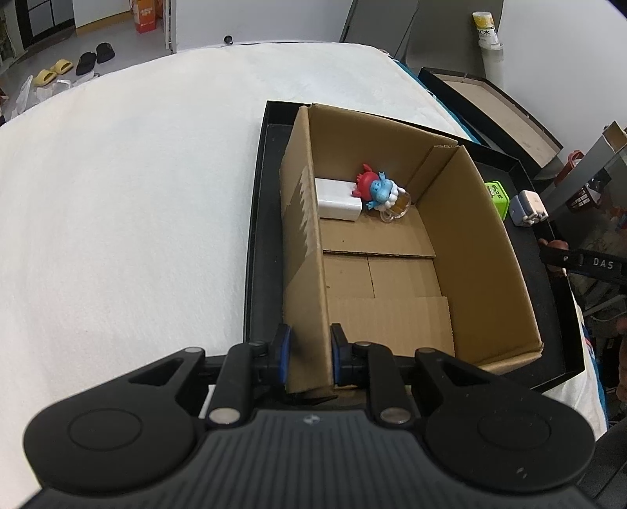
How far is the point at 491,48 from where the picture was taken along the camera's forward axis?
0.581m

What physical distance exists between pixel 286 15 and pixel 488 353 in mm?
1643

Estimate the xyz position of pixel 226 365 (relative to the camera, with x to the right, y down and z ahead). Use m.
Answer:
(-0.025, 0.032, 0.084)

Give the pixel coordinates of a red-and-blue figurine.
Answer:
[377, 189]

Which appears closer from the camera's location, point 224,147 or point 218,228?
point 218,228

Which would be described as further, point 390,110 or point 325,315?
point 390,110

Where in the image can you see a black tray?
(253,251)

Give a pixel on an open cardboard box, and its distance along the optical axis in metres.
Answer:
[306, 282], 0.149 metres

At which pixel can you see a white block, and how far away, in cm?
[337,199], 25.6 cm

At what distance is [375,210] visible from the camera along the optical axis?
285mm

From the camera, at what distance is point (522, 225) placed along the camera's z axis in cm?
35.2

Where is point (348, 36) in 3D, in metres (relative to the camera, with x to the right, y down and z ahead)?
(0.221, -1.287, 1.286)

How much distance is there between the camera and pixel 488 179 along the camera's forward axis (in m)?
0.384

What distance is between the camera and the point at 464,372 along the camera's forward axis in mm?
76

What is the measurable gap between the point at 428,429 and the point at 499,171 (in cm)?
49.7

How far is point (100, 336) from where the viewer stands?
0.619 feet

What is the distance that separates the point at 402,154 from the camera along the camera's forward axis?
0.246m

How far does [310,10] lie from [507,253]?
161.8 cm

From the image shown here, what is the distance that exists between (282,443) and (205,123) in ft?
1.182

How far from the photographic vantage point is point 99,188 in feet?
0.819

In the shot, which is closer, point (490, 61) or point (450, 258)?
point (450, 258)
